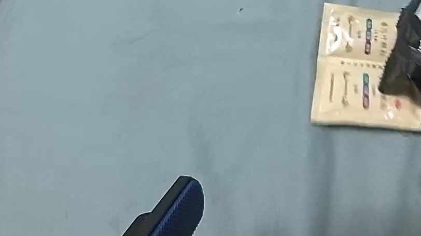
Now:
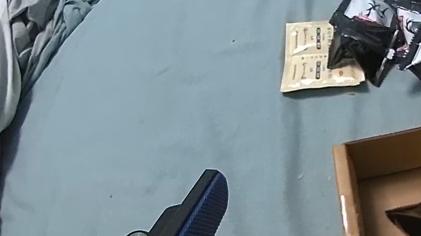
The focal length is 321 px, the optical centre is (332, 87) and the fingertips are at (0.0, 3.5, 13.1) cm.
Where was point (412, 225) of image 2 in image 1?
out of view
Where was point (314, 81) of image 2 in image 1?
[361, 113]
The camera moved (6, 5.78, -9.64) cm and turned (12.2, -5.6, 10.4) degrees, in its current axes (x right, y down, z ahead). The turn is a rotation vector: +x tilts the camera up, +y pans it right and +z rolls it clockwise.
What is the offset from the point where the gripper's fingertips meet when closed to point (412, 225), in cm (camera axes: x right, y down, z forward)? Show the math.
Same point in image 1: out of view, so can't triangulate
Estimated depth ≈ 20.6 cm
Right of the camera ≈ 5.7 cm
Down from the camera ≈ 9.7 cm
Offset = (right, down, depth) - fingertips = (5.7, 9.7, 20.6) - (0.0, 3.5, 13.1) = (5.7, 6.2, 7.5) cm
Between the fingers? no
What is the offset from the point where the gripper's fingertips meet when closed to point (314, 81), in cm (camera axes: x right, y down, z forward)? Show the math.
Same point in image 1: (361, 113)
Lens distortion: small
With the camera's turn undone = (361, 113) rotated by (-12.2, 5.6, -10.4) degrees = (406, 176)
Disparity in y = 176 - 81 = 95 px
Pixels from centre = 176 - 87 = 89 px
Depth = (focal length · move down - pixels from centre · move ahead) / disparity = (321 · 5.78 - 89 · (-9.64)) / 95 = (1855.38 - (-857.96)) / 95 = 2713.34 / 95 = 28.6 cm
Right of the camera = (x - centre x) · depth / focal length = (314 - 332) · 28.6 / 321 = -1.6 cm
Down from the camera = (y - centre y) · depth / focal length = (81 - 87) · 28.6 / 321 = -0.5 cm
Offset = (right, down, depth) - fingertips = (-1.6, -0.5, 28.6) - (0.0, 3.5, 13.1) = (-1.6, -4.0, 15.5) cm
Between the fingers? no
